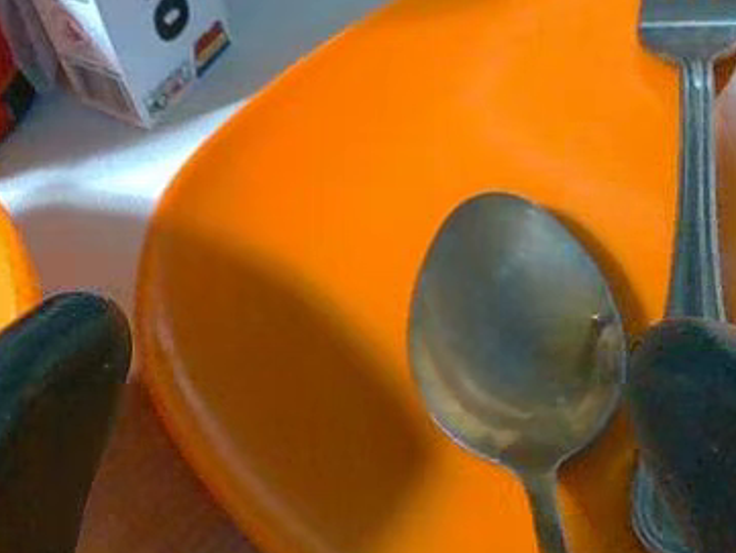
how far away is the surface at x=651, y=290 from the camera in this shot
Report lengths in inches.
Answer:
6.7 in.
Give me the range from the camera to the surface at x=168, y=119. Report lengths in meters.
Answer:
0.246 m.
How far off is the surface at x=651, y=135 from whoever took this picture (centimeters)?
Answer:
19.3 cm.
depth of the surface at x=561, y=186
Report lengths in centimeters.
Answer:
18.9 cm.
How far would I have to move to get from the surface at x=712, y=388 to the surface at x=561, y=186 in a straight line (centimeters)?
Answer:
10.7 cm.
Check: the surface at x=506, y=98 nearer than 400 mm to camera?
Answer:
Yes.
